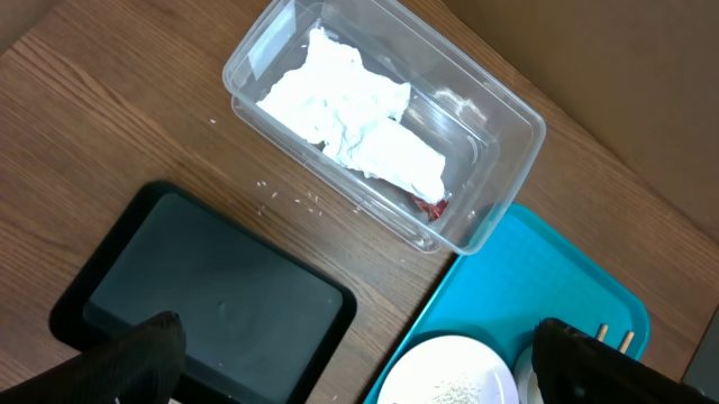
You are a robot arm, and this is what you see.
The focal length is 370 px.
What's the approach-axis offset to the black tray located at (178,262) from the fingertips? Approx. 27.2 cm.
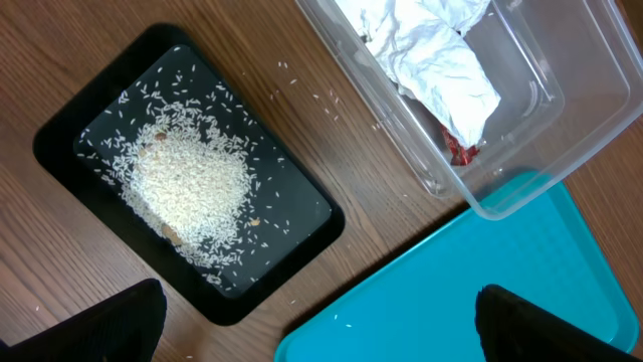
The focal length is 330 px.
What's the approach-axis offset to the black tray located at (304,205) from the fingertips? Approx. 25.2 cm.
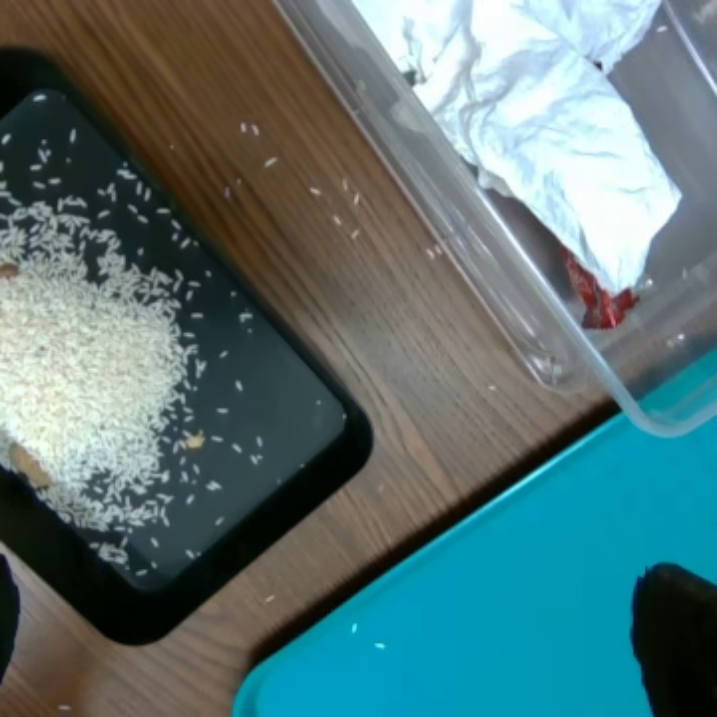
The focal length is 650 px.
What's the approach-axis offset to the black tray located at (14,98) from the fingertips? Approx. 28.5 cm.
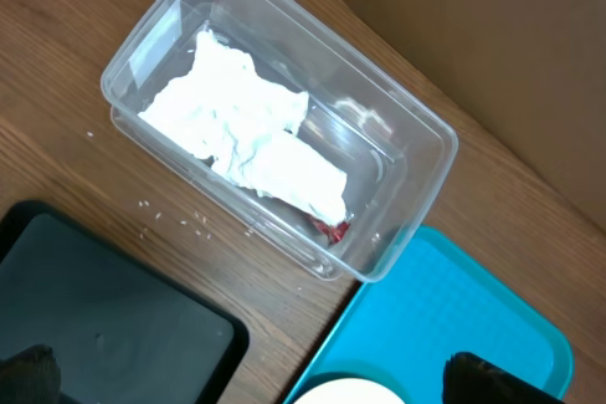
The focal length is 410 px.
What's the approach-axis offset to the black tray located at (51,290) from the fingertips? Approx. 27.1 cm.
